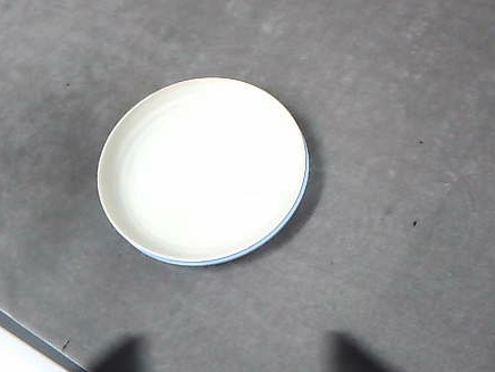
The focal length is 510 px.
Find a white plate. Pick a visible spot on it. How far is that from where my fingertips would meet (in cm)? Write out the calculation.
Where the fingertips would meet: at (237, 349), depth ≈ 12.3 cm
White plate: at (203, 165), depth ≈ 51.1 cm
Forward = object depth − fingertip depth = 51.1 − 12.3 = 38.8 cm
Right of the fingertips ≈ -3.1 cm
Down from the fingertips ≈ -9.0 cm
Total distance = √(forward² + right² + down²) = √(38.8² + (-3.1)² + (-9.0)²) = 40.0 cm
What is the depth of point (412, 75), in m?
0.523
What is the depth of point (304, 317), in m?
0.430
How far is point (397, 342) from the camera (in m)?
0.406
